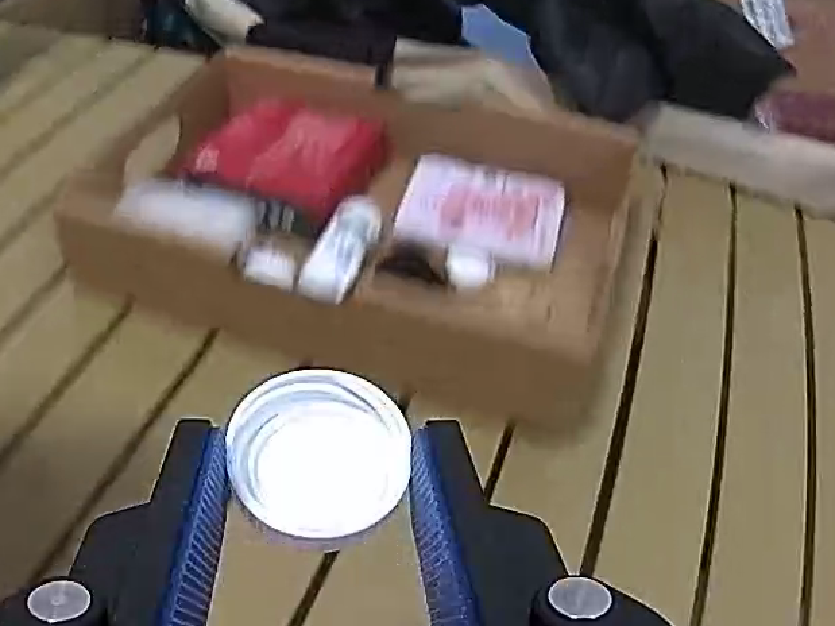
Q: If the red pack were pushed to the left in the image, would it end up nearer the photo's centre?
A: no
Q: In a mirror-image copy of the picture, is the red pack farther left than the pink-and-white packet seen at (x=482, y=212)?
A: no
